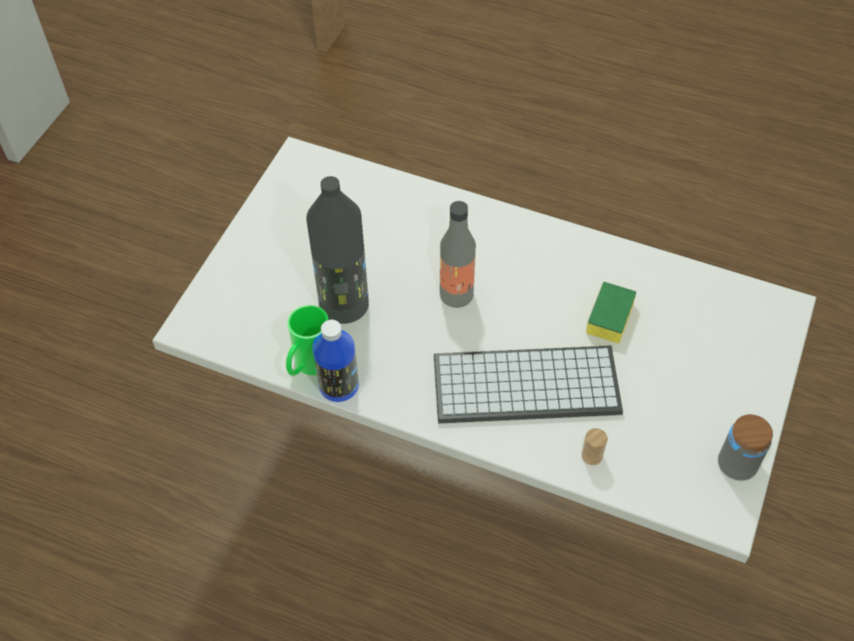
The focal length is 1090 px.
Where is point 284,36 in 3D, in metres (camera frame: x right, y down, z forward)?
(-0.443, -0.886, 3.405)

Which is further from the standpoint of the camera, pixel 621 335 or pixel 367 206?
pixel 367 206

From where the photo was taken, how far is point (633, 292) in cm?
187.4

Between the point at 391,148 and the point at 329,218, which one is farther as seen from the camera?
the point at 391,148

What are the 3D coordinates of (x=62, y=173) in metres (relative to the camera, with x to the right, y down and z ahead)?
(-1.027, -0.415, 3.082)

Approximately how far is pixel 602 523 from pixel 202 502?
2.989 ft

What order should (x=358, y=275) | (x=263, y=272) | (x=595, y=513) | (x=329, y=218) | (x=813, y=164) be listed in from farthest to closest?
(x=813, y=164) > (x=595, y=513) > (x=263, y=272) > (x=358, y=275) > (x=329, y=218)

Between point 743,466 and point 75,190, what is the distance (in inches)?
82.39

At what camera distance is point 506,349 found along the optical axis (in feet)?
6.08

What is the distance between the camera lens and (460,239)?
5.805 ft

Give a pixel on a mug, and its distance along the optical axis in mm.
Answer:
[303, 345], 1754 mm

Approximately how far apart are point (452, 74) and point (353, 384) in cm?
175.6

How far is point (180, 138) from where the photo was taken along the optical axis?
124.21 inches

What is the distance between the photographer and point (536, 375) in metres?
1.80

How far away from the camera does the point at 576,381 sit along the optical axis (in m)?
1.79

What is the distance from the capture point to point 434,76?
329.7cm

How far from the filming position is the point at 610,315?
1846mm

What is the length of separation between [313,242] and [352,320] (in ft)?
0.68
